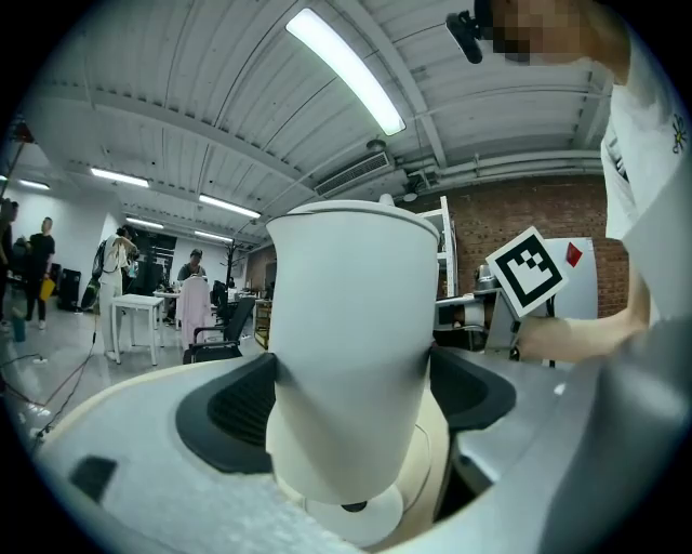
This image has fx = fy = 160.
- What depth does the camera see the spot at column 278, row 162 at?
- The camera is separated from the spot at column 278, row 162 by 202.2 cm.
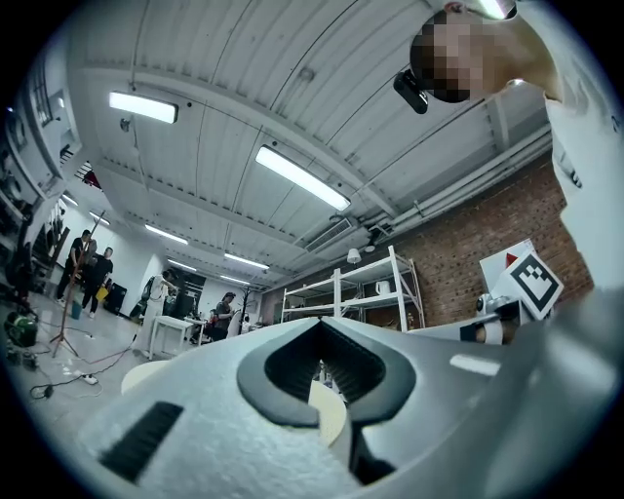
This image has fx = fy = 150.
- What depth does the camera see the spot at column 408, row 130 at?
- The camera is separated from the spot at column 408, row 130 by 126.6 cm.
